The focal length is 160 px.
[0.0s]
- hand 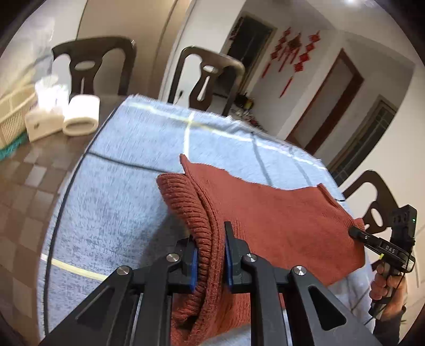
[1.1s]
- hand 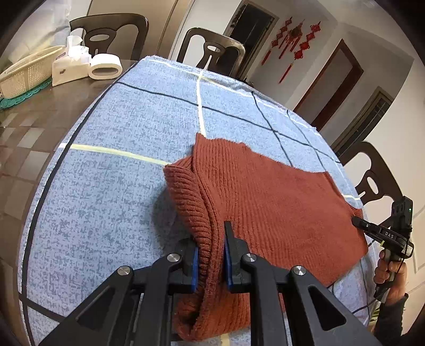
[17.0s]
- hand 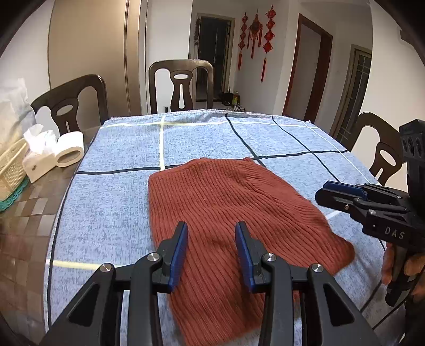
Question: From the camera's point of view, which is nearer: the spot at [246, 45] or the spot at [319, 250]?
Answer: The spot at [319, 250].

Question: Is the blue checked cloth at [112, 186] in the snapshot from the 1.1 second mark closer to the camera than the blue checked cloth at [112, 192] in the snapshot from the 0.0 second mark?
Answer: Yes.

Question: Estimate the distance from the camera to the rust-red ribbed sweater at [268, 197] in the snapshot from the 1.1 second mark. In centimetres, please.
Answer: 17.4 cm.

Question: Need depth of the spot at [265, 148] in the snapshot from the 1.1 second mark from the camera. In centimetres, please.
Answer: 26.7 cm.

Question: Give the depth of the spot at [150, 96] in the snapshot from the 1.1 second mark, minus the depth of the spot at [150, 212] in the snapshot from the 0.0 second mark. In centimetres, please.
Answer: 4.0 cm.

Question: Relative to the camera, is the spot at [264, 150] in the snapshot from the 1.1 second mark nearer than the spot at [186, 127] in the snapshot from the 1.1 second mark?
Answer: No.

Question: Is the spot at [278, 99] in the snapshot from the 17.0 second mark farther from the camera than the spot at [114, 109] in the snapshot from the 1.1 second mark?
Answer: Yes.

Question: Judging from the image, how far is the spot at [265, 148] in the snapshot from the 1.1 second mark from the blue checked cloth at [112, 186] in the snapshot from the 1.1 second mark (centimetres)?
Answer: 23.9 cm.

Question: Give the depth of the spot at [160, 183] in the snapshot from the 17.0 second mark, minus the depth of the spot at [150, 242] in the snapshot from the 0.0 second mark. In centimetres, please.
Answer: 3.2 cm.

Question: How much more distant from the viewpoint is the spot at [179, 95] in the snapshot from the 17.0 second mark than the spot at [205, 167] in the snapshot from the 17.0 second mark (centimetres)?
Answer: 67.9 cm.

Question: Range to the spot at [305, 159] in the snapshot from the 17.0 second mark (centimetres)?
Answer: 31.0 cm.

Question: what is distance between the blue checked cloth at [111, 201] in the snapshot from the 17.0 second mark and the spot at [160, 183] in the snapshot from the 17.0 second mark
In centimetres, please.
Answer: 7.6 cm.

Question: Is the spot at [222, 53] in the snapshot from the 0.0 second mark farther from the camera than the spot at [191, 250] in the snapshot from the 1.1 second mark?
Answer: Yes.

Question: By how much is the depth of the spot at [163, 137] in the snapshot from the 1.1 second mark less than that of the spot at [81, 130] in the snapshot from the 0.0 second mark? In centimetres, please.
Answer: 4.3 cm.

